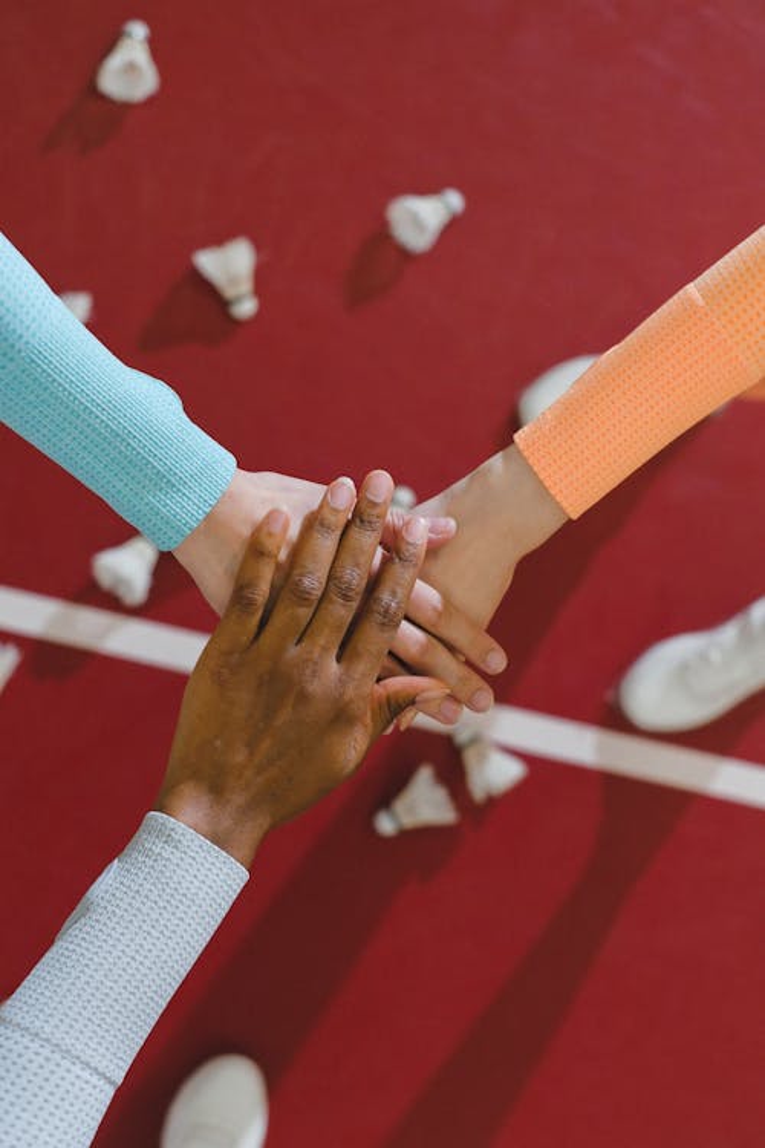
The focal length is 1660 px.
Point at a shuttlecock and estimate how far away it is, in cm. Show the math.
Position in the image: (129, 66)
Edge pixels: (123, 103), (138, 20)
Apparent size = √((138 - 123)² + (103 - 20)²) = 84 px
Real size ≈ 8.2 cm
Depth = focal length · real size / apparent size = 1660 · 8.2 / 84 = 162.0 cm
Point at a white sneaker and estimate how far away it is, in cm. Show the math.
Position in the image: (551, 386)
Edge pixels: (519, 415), (598, 355)
Apparent size = √((598 - 519)² + (415 - 355)²) = 99 px
Real size ≈ 9.5 cm
Depth = focal length · real size / apparent size = 1660 · 9.5 / 99 = 159.3 cm
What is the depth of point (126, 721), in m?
1.58
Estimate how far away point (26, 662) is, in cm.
159.0
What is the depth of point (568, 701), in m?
1.59
